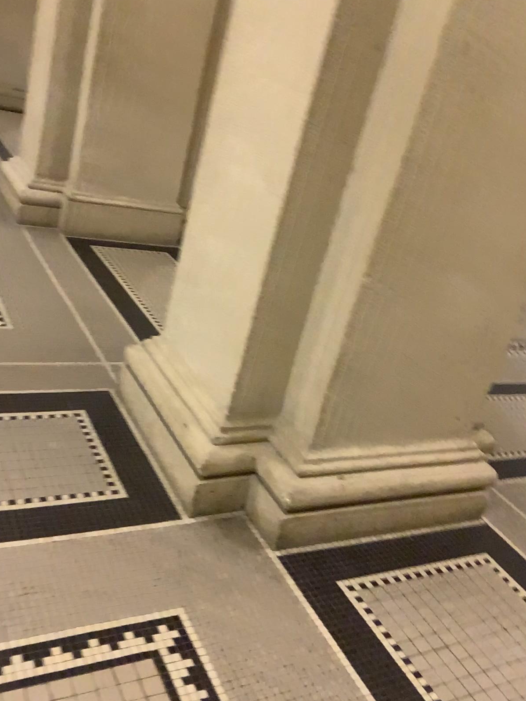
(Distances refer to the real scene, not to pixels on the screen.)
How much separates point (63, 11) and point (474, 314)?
2.95 meters

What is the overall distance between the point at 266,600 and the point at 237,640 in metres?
0.16

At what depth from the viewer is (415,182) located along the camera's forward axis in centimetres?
173

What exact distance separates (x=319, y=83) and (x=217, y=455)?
1027 mm

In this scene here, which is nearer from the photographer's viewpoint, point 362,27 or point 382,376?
point 362,27

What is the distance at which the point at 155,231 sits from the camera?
4259 mm

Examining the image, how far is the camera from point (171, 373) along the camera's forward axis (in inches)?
89.0

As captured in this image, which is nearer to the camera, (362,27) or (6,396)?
(362,27)

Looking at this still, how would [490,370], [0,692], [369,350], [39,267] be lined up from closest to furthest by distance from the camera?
[0,692]
[369,350]
[490,370]
[39,267]

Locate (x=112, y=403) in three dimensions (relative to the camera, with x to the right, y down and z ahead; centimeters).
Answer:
(-53, 18, 245)

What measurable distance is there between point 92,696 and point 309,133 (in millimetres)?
1342

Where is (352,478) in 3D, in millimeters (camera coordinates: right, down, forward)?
(259, 371, 2055)

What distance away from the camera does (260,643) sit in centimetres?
165

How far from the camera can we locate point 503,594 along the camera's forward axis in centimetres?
204

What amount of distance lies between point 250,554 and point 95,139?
281 cm

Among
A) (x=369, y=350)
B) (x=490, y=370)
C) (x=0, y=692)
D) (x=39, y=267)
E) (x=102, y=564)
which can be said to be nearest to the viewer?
(x=0, y=692)

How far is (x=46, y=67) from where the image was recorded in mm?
3861

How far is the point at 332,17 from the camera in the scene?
1.62m

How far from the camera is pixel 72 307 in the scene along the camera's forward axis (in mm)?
3113

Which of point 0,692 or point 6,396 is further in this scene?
point 6,396

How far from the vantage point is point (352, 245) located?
181 cm

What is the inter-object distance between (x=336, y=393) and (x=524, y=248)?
2.30ft

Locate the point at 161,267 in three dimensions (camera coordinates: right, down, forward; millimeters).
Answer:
(-571, -463, 3923)
